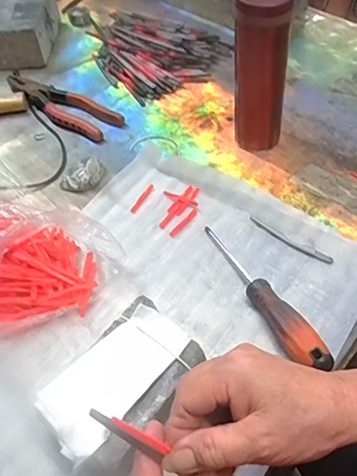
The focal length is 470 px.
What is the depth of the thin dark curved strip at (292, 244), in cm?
50.2
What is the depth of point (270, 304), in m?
0.43
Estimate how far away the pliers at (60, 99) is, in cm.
65.2
